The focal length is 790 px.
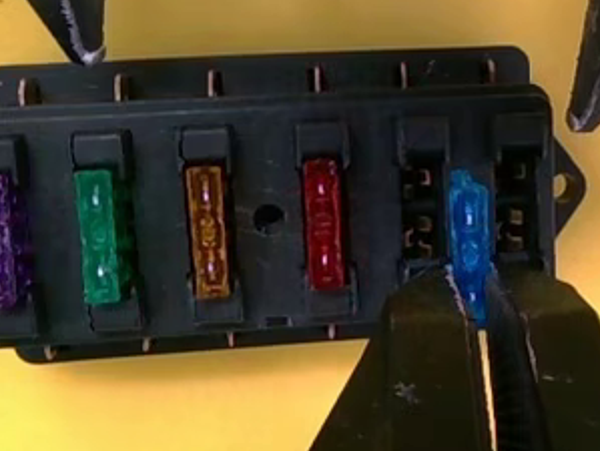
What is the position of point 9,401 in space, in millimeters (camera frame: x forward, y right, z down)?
(146, -51, 31)

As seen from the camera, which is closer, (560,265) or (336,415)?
(336,415)

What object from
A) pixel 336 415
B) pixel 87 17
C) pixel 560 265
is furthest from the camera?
pixel 560 265

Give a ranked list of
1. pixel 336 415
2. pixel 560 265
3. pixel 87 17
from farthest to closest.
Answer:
1. pixel 560 265
2. pixel 87 17
3. pixel 336 415

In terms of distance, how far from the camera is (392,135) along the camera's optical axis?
12.1 cm

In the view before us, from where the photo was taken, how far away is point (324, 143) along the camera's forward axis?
12.1cm

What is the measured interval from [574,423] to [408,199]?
0.205 ft

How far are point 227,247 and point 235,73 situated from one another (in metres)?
0.028

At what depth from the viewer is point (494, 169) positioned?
0.123 metres

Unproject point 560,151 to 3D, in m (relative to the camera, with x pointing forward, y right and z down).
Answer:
(0.136, 0.047, -0.013)

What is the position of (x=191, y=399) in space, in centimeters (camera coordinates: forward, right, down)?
(14.7, -1.9, 3.2)

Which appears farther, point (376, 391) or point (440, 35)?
point (440, 35)

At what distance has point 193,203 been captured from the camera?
0.122m

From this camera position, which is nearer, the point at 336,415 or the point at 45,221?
the point at 336,415

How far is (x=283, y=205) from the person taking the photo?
0.124m

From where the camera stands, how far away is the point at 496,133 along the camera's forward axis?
4.77 inches

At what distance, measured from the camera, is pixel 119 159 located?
12.2 cm

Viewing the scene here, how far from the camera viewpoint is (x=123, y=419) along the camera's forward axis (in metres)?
0.147

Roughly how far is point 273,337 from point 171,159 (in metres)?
0.034

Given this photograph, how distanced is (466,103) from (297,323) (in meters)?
0.044

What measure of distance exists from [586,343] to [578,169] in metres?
0.073

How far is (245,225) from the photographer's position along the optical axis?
0.125 metres

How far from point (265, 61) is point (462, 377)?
7.4 cm
